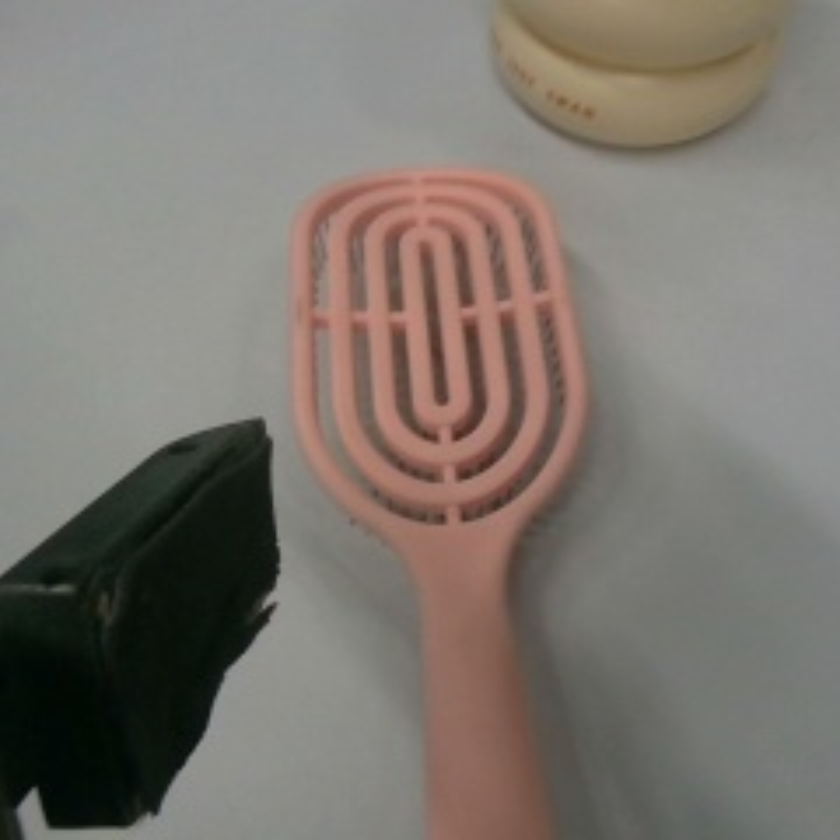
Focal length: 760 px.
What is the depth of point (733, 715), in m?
0.186
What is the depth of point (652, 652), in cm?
19.3
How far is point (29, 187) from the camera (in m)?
0.256
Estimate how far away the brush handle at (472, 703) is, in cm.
16.3
